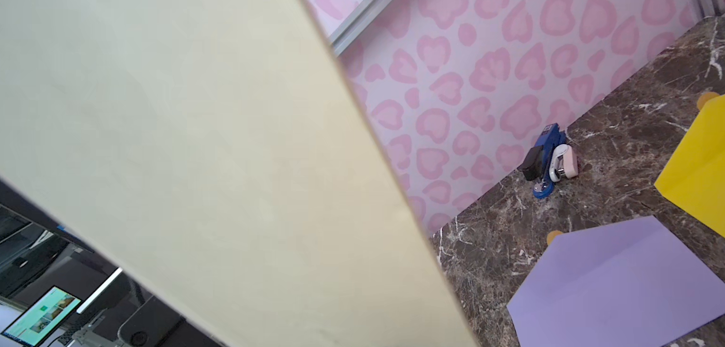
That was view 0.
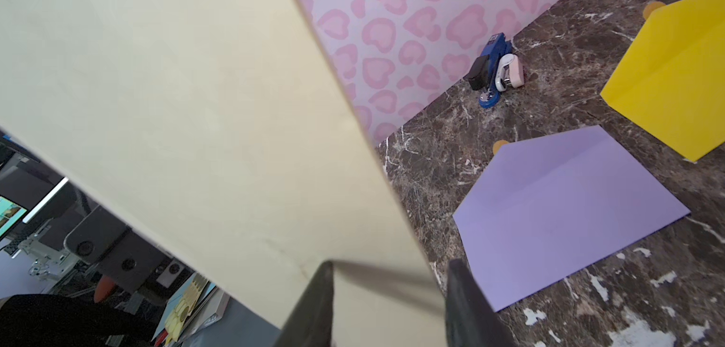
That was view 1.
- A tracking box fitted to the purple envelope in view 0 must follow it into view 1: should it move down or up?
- Up
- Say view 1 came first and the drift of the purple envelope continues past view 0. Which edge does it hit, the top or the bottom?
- The bottom
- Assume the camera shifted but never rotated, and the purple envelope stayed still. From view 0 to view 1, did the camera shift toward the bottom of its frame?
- Yes
